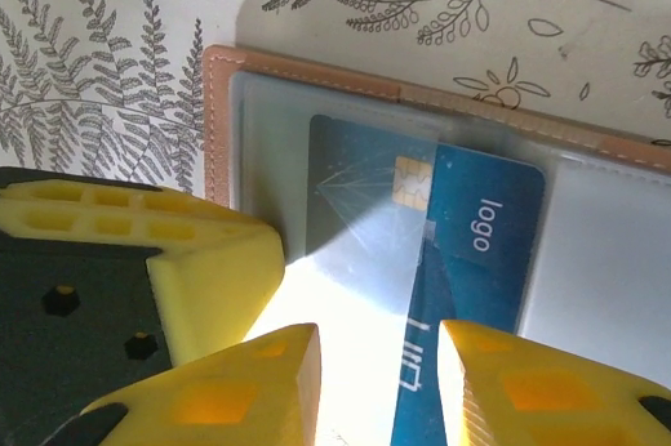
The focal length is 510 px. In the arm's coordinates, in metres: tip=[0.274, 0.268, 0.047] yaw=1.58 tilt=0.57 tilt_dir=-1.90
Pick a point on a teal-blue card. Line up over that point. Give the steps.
Teal-blue card: at (474, 245)
Spot straight below the gripper: (436, 286)
Offset right in the picture ~ 0.009 m
Offset up in the picture ~ 0.011 m
Picture right, in the arm's axes = (cos(yaw), sin(yaw)) = (cos(1.58), sin(1.58)) = (-0.009, 1.000)
Picture up, in the arm's axes = (-sin(yaw), cos(yaw)) = (-1.000, -0.009)
Move = offset right * picture right + offset up * picture up = 0.009 * (-0.009, 1.000) + 0.011 * (-1.000, -0.009) = (-0.011, 0.009) m
Goal = tip + move = (0.274, 0.268) + (-0.011, 0.009) = (0.263, 0.277) m
Distance to move = sqrt((-0.011)**2 + 0.009**2) = 0.014 m
Already lined up (within 0.02 m)? 0.014 < 0.02, so yes
